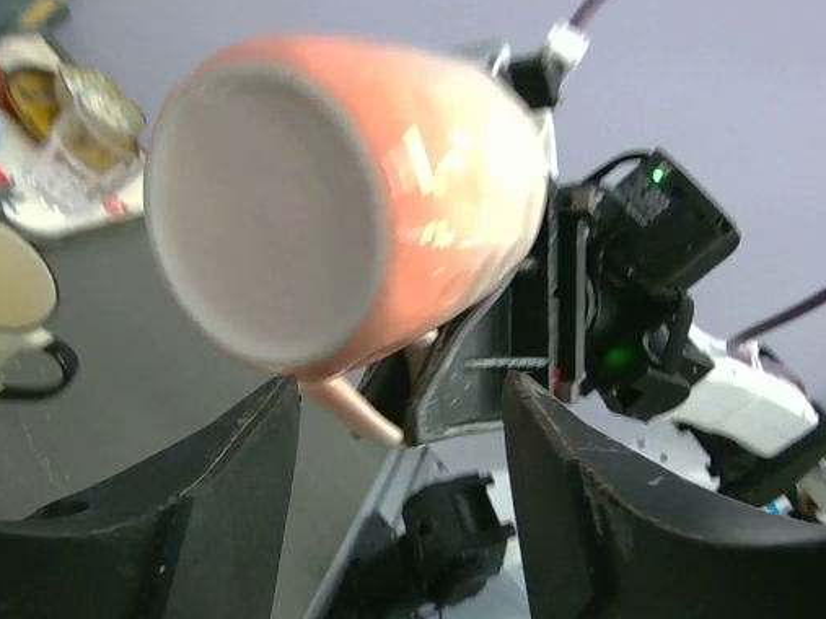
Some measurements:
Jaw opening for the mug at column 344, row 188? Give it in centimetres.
Maybe 9.0 cm.

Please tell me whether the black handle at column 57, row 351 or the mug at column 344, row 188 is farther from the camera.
It would be the black handle.

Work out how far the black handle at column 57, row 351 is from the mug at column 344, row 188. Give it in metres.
0.310 m or so.

